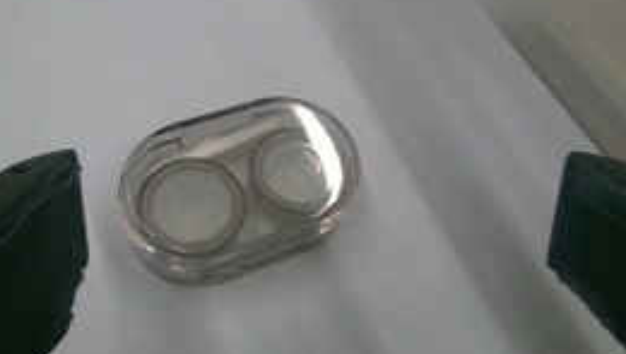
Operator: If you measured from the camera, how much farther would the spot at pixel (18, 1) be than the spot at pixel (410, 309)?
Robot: 3.2 centimeters.
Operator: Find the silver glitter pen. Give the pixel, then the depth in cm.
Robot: No silver glitter pen in view.
